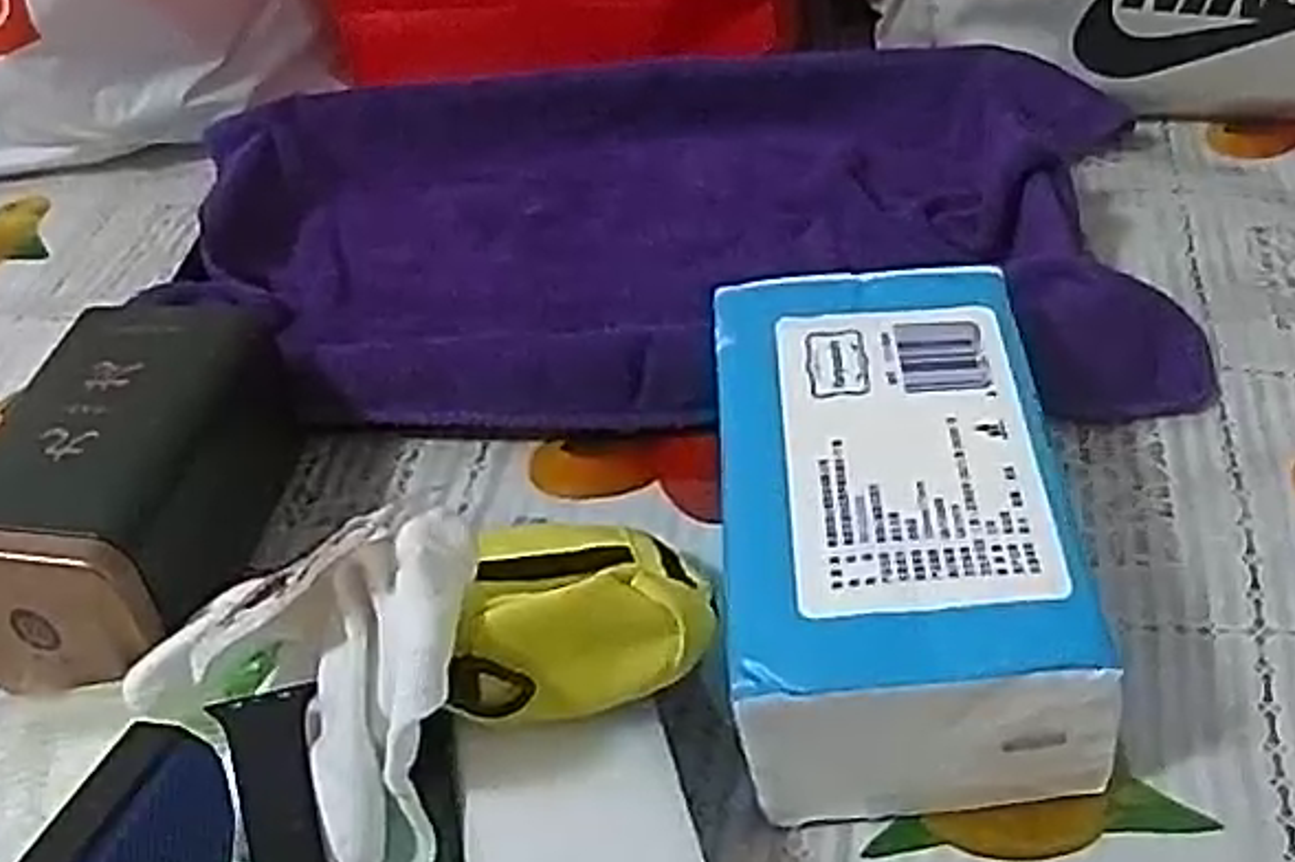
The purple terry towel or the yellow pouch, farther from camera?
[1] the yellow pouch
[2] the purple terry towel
[2] the purple terry towel
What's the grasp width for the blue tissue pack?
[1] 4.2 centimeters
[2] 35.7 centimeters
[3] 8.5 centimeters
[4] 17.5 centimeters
[3] 8.5 centimeters
